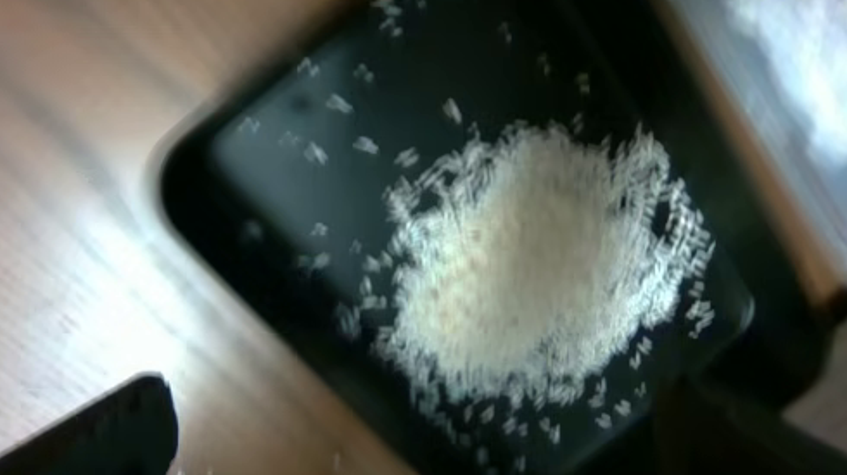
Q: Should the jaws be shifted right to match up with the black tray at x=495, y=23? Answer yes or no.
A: yes
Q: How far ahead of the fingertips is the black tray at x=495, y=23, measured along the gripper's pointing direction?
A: 17.7 centimetres from the fingertips.
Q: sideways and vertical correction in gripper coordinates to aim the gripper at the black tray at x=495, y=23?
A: It's 3.6 centimetres right and 3.6 centimetres up in the gripper's frame.
